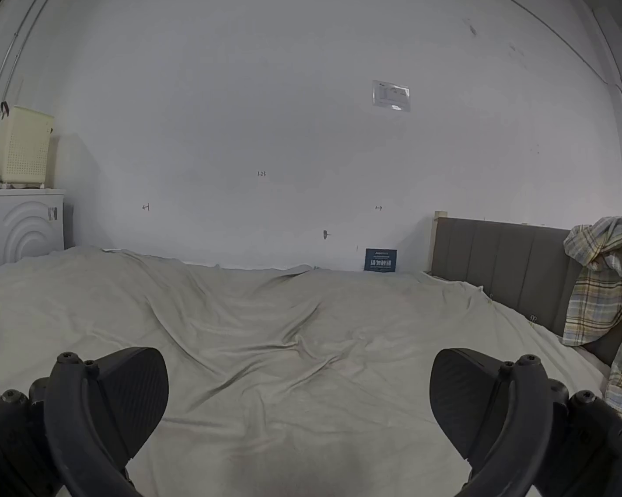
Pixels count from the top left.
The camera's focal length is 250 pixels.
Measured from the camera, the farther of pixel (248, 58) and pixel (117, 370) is pixel (248, 58).
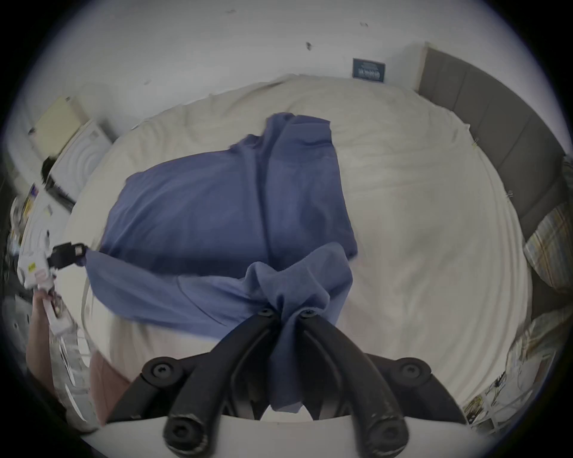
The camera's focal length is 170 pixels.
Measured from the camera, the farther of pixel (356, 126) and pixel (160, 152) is pixel (160, 152).
